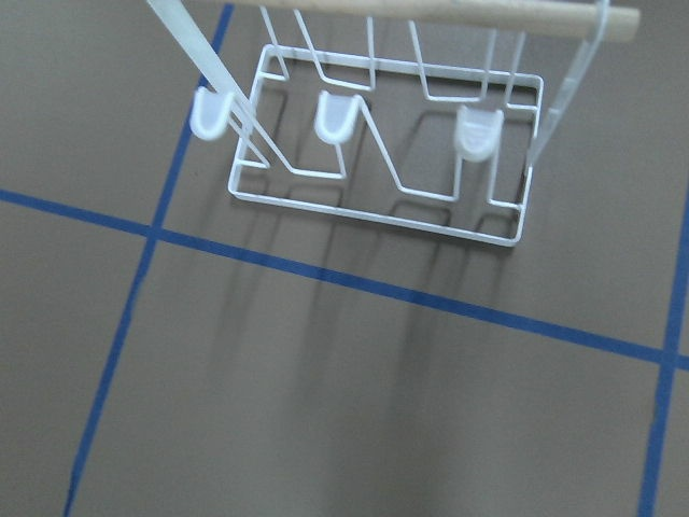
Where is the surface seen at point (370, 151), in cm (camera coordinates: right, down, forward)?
(2.0, -8.5, 40.3)

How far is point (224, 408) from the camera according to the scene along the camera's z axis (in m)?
0.381

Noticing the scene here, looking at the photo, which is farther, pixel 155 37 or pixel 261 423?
pixel 155 37

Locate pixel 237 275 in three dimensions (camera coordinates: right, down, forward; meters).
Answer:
(-0.087, 0.015, 0.400)

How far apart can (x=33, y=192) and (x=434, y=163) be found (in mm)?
352

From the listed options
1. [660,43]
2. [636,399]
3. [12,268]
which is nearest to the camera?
[636,399]

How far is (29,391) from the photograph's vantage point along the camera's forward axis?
1.335 feet

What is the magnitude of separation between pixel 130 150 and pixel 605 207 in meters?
0.390

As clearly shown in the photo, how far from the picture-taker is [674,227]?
0.358 m

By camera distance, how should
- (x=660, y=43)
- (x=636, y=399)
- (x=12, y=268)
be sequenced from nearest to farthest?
(x=636, y=399)
(x=660, y=43)
(x=12, y=268)

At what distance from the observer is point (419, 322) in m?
0.372

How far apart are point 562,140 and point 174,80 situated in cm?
33.1

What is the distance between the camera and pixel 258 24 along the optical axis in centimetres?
44.1

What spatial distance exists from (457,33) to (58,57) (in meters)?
0.366

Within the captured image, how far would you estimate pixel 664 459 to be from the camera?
13.02 inches

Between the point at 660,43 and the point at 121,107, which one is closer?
the point at 660,43

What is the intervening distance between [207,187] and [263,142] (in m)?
0.060

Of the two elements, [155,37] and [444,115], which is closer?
[444,115]

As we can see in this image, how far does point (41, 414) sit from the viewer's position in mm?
402

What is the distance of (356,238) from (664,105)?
0.254 m

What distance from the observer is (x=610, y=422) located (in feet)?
1.115

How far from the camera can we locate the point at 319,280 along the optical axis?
38.9 centimetres

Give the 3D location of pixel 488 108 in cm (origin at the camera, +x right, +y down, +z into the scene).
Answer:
(11.3, -11.8, 39.6)
